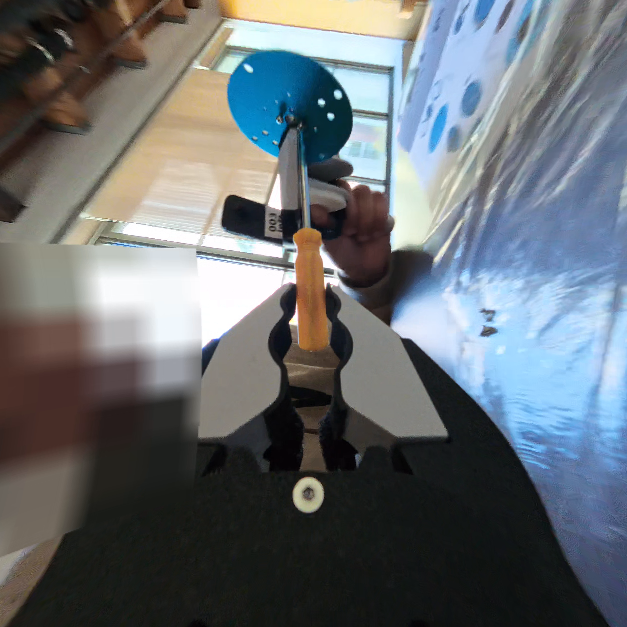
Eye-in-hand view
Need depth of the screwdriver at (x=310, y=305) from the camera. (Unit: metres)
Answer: The depth is 0.138 meters.
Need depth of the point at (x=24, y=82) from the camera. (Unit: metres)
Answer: The depth is 1.760 meters.
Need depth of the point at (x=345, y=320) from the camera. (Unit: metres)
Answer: The depth is 0.104 meters.
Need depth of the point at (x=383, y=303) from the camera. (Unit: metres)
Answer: The depth is 0.349 meters.
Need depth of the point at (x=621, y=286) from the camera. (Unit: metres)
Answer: The depth is 0.079 meters.
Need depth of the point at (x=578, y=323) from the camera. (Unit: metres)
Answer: The depth is 0.091 meters.
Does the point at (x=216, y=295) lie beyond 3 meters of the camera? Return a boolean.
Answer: false
